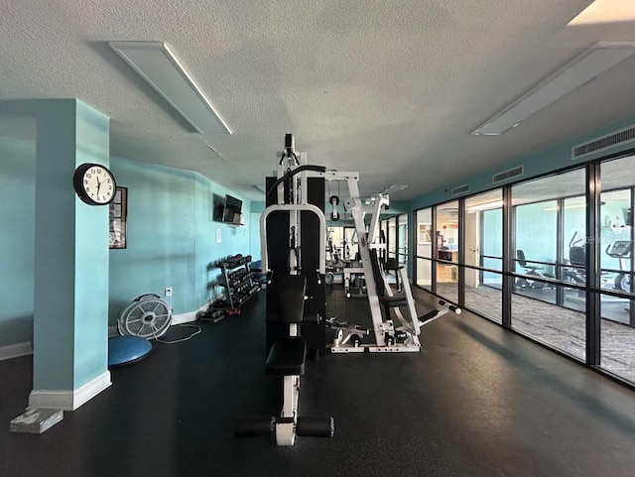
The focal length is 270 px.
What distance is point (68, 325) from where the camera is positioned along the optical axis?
2184 millimetres

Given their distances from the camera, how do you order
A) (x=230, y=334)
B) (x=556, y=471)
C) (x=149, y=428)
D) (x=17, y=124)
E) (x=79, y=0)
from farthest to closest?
(x=230, y=334) → (x=17, y=124) → (x=149, y=428) → (x=556, y=471) → (x=79, y=0)

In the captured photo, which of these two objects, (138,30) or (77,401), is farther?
(77,401)

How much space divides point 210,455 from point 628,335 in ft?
17.6

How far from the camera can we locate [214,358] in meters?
3.11

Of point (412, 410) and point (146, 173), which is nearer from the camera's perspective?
point (412, 410)

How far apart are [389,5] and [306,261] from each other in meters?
2.32

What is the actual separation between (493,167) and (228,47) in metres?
4.26

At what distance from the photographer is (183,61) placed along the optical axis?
1700mm

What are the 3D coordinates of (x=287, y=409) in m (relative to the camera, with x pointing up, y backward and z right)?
(-1.13, -1.80, -0.20)

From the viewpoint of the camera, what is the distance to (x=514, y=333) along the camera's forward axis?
3.92 meters

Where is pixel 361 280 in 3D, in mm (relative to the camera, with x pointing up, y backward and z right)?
(-1090, -7129, 1155)

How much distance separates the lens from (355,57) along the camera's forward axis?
5.45ft

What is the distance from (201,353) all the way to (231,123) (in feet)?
8.58

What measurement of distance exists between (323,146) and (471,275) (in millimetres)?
6693

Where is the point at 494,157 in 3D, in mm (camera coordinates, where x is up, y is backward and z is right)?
(1123, -3762, 2445)

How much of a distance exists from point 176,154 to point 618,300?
8.19 metres

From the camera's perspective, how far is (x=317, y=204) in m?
3.13

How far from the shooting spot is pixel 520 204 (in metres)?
6.43

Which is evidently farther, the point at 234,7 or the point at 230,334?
the point at 230,334

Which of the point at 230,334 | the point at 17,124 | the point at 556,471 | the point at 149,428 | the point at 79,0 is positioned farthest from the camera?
the point at 230,334

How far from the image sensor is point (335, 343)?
3.36 meters

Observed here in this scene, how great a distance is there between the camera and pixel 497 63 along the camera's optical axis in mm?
1731
